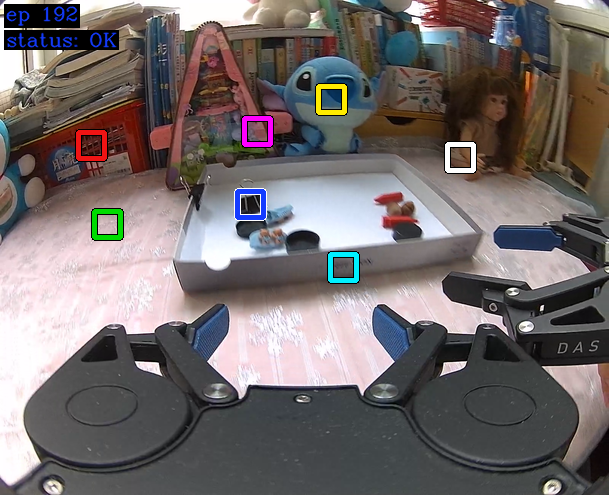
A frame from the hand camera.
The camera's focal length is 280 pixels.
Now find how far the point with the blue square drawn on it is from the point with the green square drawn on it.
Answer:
Straight line: 20.5 cm.
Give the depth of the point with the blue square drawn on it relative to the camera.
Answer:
It's about 33.5 cm away.
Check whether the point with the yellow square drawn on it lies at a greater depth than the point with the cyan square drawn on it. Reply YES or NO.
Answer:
YES
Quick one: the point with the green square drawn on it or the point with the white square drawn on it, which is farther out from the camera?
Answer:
I think the point with the white square drawn on it.
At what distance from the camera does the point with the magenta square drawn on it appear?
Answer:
About 39.2 cm.
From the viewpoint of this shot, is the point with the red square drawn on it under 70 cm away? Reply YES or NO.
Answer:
YES
